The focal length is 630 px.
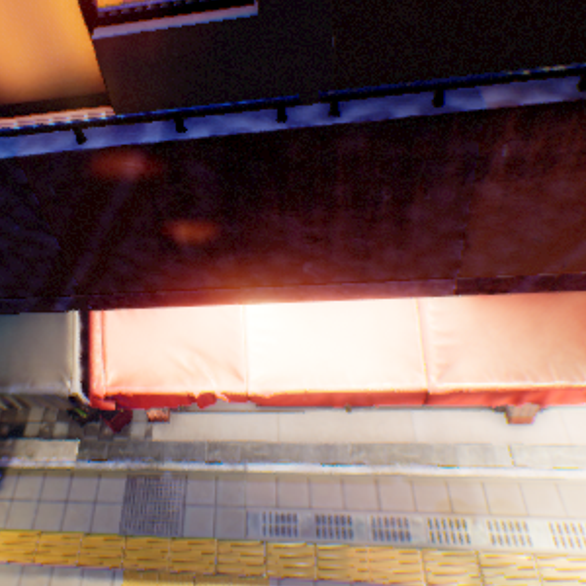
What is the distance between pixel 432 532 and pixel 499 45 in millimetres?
4952

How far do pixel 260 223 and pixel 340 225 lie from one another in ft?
1.24

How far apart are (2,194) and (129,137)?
74cm

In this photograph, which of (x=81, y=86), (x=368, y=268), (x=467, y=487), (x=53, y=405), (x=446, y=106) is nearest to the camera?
(x=446, y=106)

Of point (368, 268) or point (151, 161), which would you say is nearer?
point (151, 161)

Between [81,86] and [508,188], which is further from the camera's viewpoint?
[81,86]

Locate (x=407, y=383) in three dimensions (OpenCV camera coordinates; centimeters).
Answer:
(76, 61, 490)

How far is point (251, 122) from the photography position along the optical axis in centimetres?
265

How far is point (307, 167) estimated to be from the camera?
9.11 ft

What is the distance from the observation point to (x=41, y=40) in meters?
4.01

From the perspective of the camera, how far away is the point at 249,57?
377 cm

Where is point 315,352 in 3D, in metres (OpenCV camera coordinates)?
(0.13, 0.43, 5.04)

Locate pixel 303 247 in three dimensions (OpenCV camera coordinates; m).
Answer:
(0.04, -0.24, 3.19)

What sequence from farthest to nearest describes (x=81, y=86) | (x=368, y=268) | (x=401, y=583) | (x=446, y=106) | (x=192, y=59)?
(x=401, y=583) → (x=81, y=86) → (x=192, y=59) → (x=368, y=268) → (x=446, y=106)

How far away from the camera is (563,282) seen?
3495 mm

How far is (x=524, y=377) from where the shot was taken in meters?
4.91

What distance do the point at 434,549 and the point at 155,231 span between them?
513 cm

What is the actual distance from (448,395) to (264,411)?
330 centimetres

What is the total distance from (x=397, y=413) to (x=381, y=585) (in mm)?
1806

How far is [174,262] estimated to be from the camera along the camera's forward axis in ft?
10.7

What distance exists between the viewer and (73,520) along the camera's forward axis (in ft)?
23.4

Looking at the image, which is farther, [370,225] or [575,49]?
[575,49]

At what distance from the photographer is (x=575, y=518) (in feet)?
23.3
